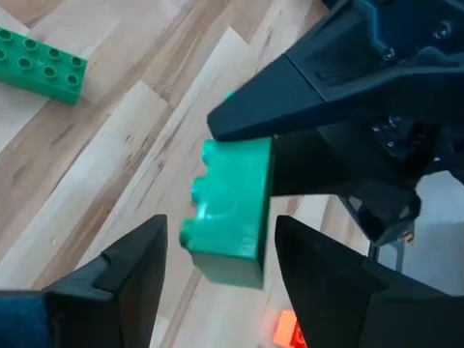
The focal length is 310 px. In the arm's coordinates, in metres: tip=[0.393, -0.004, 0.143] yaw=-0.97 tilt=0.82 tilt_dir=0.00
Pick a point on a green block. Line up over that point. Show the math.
Green block: pixel (27, 64)
Going straight down, the gripper lands at: (227, 231)
Offset right in the picture ≈ -0.073 m
Offset up in the picture ≈ 0.130 m
Picture right, in the arm's axes = (cos(yaw), sin(yaw)) = (cos(-0.97), sin(-0.97)) = (0.565, -0.825)
Picture up, in the arm's axes = (-sin(yaw), cos(yaw)) = (0.825, 0.565)
Move = offset right · picture right + offset up · picture up = -0.073 · (0.565, -0.825) + 0.130 · (0.825, 0.565) = (0.066, 0.134) m
New position = tip + move = (0.393, -0.004) + (0.066, 0.134) = (0.459, 0.130) m
Distance to move = √(0.066² + 0.134²) = 0.149 m
Lined up before moving (within 0.02 m)? 0.149 ≥ 0.02, so no
